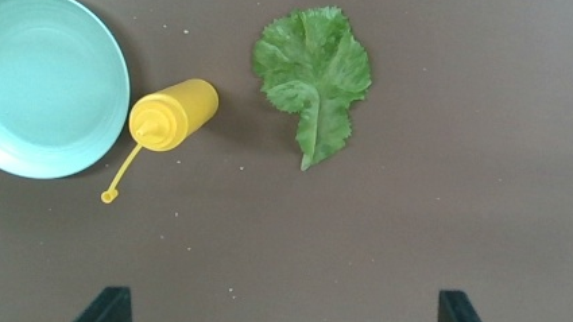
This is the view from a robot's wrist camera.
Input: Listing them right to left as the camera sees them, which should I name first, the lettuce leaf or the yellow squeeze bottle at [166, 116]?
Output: the lettuce leaf
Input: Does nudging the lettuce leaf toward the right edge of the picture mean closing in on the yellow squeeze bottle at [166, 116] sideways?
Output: no
